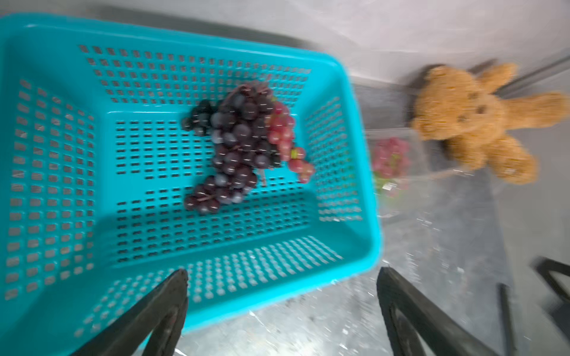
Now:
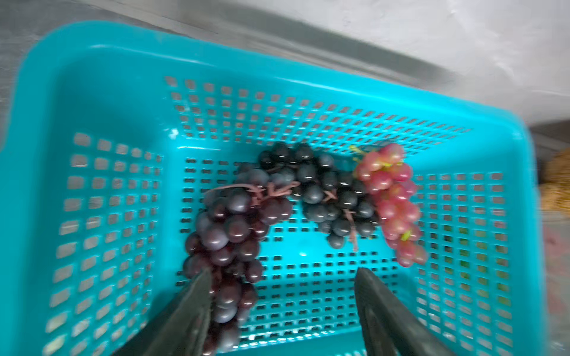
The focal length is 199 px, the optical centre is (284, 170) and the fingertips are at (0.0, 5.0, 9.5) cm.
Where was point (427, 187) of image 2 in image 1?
[312, 123]
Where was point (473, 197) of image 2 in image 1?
[331, 120]
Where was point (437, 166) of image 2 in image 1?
[312, 106]
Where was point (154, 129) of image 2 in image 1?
[85, 96]
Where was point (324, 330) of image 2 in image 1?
[248, 236]
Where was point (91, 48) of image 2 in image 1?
[23, 27]
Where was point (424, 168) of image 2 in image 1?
[307, 110]
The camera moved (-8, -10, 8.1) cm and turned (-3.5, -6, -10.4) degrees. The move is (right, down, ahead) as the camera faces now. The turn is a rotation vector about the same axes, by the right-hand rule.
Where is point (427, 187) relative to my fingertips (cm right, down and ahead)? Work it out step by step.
In image 1: (312, 123)
Lens distortion: small
Corrected for the turn = (312, 123) rotated by (3.5, 6, 10.4) degrees = (344, 117)
Parallax in x = 344 − 427 = -83 px
Pixels from centre = 344 − 284 = 60 px
Depth = (focal length × move right − pixels from centre × move ahead) / parallax = (199 × (-8) − 60 × 8.1) / (-83) = (-1592 − 486) / (-83) = -2078 / (-83) = 25.0 cm
Right of the camera = (x − centre x) × depth / focal length = (427 − 284) × 25.0 / 199 = 18.0 cm
Down from the camera = (y − centre y) × depth / focal length = (187 − 170) × 25.0 / 199 = 2.1 cm
From the fingertips = (right, down, depth) − fingertips = (18.0, 2.1, 25.0) − (0.0, 5.0, 9.5) = (18.0, -2.9, 15.5) cm
If I closed now, would that point be between the fingertips? no
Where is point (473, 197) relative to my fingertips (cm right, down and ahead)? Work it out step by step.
In image 1: (331, 120)
Lens distortion: small
Corrected for the turn = (331, 120) rotated by (3.5, 6, 10.4) degrees = (364, 117)
Parallax in x = 364 − 473 = -109 px
Pixels from centre = 364 − 284 = 80 px
Depth = (focal length × move right − pixels from centre × move ahead) / parallax = (199 × (-8) − 80 × 8.1) / (-109) = (-1592 − 648) / (-109) = -2240 / (-109) = 20.6 cm
Right of the camera ≈ 19.6 cm
Down from the camera ≈ 2.6 cm
From the fingertips = (right, down, depth) − fingertips = (19.6, 2.6, 20.6) − (0.0, 5.0, 9.5) = (19.6, -2.4, 11.1) cm
If I closed now, would that point be between the fingertips? no
